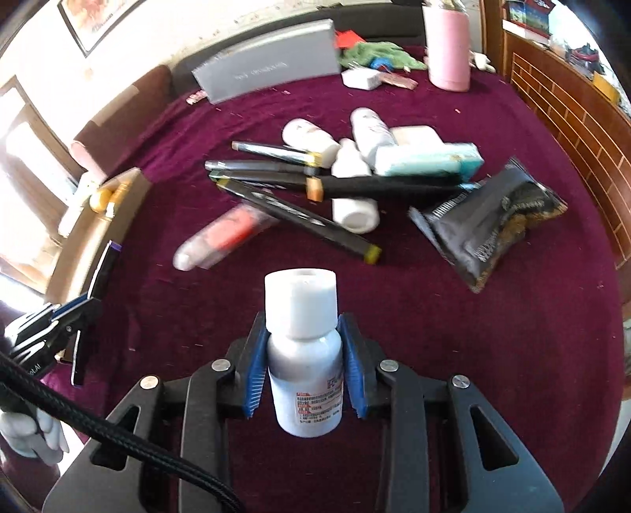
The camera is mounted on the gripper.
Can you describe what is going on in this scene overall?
A gripper is holding a small white bottle by its sides over a table covered in dark purple cloth. Behind it is a cluttered pile of pens or markers, white bottles and a dark shiny packet. Farther back are a grey box and a pink bottle, with a brick-patterned surface off to the right.
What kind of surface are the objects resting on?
A table covered with dark purple cloth
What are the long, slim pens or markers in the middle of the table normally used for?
Writing or drawing
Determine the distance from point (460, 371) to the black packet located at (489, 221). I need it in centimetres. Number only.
9.6
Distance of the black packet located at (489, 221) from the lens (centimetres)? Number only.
12.3
